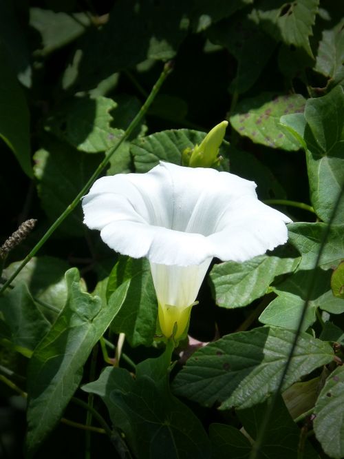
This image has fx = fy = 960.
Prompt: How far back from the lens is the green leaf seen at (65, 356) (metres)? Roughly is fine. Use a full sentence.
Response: Seen from the camera, the green leaf seen at (65, 356) lies at a depth of 0.29 metres.

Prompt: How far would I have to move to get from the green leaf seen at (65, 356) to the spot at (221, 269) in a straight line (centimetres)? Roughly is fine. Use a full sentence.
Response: From the green leaf seen at (65, 356) to the spot at (221, 269) it is 6 centimetres.

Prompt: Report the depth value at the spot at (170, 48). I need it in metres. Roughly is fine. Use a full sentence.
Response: The camera is separated from the spot at (170, 48) by 0.36 metres.

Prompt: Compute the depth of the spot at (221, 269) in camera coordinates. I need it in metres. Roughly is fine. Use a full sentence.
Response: The spot at (221, 269) sits 0.31 metres from the camera.

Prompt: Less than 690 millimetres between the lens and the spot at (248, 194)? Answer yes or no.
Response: yes

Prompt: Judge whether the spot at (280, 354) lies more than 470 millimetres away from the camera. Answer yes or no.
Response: no

